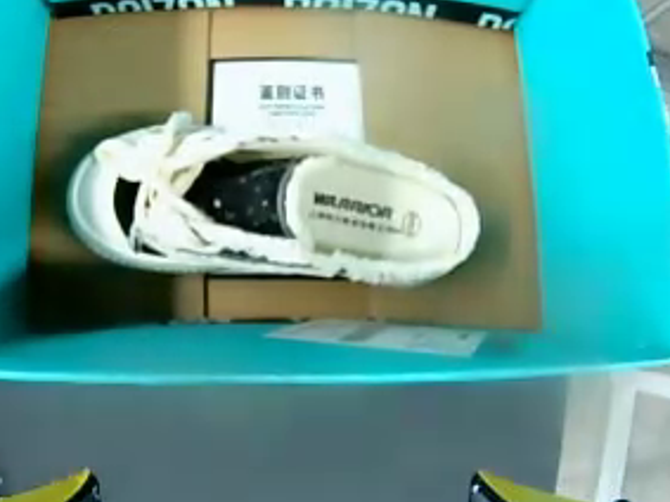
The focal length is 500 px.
Which has the larger depth value, point (235, 306) or point (204, 370)? Answer in JSON.
Answer: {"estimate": "point (235, 306)"}
Quick one: depth of point (583, 240) (inches)? Answer in JSON.
Answer: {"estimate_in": 12.1}
How far into the scene is point (133, 356), counting from the camera (inches)? Answer in JSON.
Answer: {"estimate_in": 8.2}
Report the depth value at point (114, 422). Give it in inches. Answer in JSON.
Answer: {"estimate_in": 12.7}
I need the actual distance from point (576, 183) to point (583, 240), not the on-screen one. Give it in inches. Answer in JSON.
Answer: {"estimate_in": 1.5}
